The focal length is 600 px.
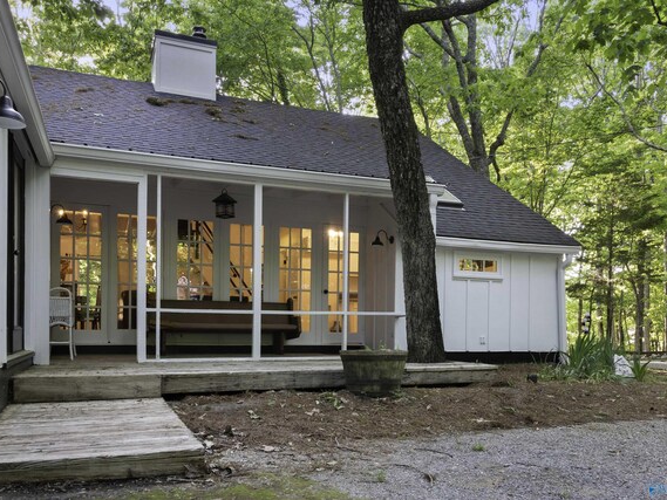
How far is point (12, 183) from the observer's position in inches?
210

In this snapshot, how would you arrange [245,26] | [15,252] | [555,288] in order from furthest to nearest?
[245,26] → [555,288] → [15,252]

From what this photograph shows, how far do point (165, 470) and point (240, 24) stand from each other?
50.0 ft

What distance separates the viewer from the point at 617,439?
4.94m

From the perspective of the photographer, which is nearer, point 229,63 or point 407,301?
point 407,301

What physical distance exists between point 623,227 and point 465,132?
481cm

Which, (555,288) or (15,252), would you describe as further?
(555,288)

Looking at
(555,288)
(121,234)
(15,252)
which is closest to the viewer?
(15,252)

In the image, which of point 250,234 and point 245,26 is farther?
point 245,26

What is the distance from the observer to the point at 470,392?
6.41 metres

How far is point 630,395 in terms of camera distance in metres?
6.89

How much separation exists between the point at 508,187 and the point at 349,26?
21.7ft

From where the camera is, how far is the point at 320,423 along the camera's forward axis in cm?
496

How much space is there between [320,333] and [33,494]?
6.35m

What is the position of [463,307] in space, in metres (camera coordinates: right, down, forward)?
(1.93, 0.85, 8.95)

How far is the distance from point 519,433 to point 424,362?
206 centimetres

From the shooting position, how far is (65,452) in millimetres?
3296

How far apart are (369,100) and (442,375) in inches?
577

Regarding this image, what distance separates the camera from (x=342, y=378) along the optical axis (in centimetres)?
630

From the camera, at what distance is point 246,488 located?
3274 millimetres

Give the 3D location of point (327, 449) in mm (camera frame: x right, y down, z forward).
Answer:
(-43, 1432, 4313)

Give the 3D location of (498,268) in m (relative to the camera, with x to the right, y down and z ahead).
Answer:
(2.55, 0.29, 9.32)

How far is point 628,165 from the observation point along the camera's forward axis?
50.9ft
